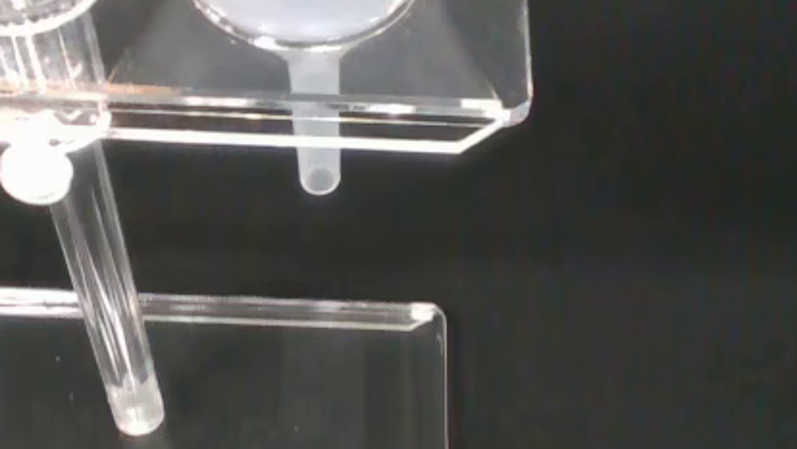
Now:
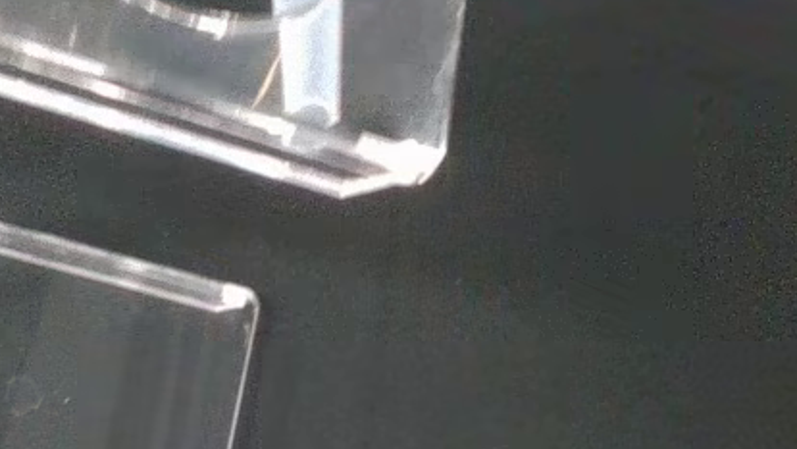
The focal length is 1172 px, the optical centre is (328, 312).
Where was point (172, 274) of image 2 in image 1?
[363, 306]
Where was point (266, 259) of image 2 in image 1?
[441, 276]
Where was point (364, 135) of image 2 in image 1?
[464, 101]
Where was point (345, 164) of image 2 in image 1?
[454, 124]
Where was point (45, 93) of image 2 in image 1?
[209, 133]
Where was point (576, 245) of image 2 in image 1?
[735, 194]
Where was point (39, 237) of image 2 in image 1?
[243, 301]
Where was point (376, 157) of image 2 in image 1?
[478, 112]
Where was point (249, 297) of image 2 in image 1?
[435, 311]
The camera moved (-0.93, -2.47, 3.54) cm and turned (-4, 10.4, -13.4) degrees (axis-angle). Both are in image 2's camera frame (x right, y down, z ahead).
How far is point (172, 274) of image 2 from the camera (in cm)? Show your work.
Same point in image 1: (363, 306)
Lens distortion: small
Without the rotation = (363, 306) rotated by (4, -10.4, 13.4) degrees = (161, 207)
Parallax in y = 207 − 274 = -67 px
Pixels from centre = 207 − 312 = -105 px
Depth = (focal length × move down − pixels from centre × move ahead) ÷ parallax = (1172 × (-2.47) − (-105) × 3.54) ÷ (-67) = (-2894.84 − (-371.7)) ÷ (-67) = -2523.14 ÷ (-67) = 37.7 cm
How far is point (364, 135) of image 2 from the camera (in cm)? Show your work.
Same point in image 1: (464, 101)
Lens distortion: small
Without the rotation = (464, 101) rotated by (4, -10.4, 13.4) degrees = (308, 31)
Parallax in y = 31 − 135 = -104 px
Pixels from centre = 31 − 312 = -281 px
Depth = (focal length × move down − pixels from centre × move ahead) ÷ parallax = (1172 × (-2.47) − (-281) × 3.54) ÷ (-104) = (-2894.84 − (-994.74)) ÷ (-104) = -1900.1 ÷ (-104) = 18.3 cm
